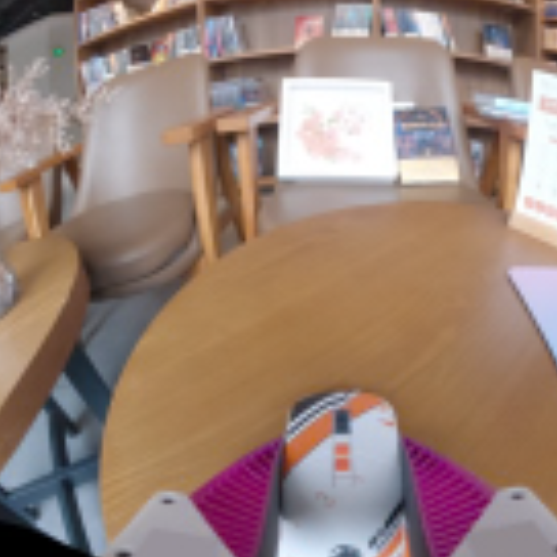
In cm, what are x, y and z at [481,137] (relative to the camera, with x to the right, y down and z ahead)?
(100.4, -76.2, 153.6)

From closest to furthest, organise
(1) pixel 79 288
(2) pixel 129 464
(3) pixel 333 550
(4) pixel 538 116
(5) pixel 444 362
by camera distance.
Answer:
(3) pixel 333 550
(2) pixel 129 464
(5) pixel 444 362
(4) pixel 538 116
(1) pixel 79 288

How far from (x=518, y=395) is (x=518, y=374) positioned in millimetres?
20

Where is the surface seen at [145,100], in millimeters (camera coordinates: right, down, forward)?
(-426, -538, 935)

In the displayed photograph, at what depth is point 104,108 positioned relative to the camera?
958mm

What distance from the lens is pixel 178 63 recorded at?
2.969 ft

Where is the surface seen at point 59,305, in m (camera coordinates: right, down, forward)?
(-0.259, 0.024, 0.357)

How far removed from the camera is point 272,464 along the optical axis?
124 mm

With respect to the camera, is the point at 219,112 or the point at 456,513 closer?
the point at 456,513

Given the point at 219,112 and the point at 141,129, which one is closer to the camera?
the point at 219,112

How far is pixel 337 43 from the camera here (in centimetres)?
84.5

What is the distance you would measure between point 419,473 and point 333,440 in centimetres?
4.0

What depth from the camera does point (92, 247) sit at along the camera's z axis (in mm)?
716

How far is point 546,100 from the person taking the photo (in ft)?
0.94

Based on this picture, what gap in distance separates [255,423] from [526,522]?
17.6cm

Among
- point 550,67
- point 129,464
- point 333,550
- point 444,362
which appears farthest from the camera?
point 550,67

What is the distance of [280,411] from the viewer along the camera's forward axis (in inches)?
8.75

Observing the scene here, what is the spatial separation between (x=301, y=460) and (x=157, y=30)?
2.31m

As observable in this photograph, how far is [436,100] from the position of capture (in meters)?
0.81

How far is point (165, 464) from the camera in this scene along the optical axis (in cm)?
19.7

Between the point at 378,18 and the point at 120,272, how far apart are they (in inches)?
62.89

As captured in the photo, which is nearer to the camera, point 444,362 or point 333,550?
point 333,550

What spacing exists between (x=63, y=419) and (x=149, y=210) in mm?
582
